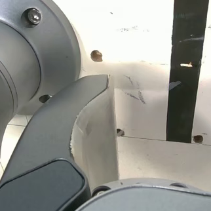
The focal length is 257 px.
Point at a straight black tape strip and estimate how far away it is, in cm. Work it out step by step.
Position in the image: (189, 42)
Edges: (171, 41), (203, 43)
Span in the image = √((203 − 171)² + (43 − 41)²) = 32 px
Physical span ≈ 2.0 cm
Distance from the camera = focal length × physical span ÷ span in the image = 257 × 2.0 ÷ 32 = 16.1 cm
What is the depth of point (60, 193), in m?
0.065
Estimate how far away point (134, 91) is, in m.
0.197
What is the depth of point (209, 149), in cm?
21.1
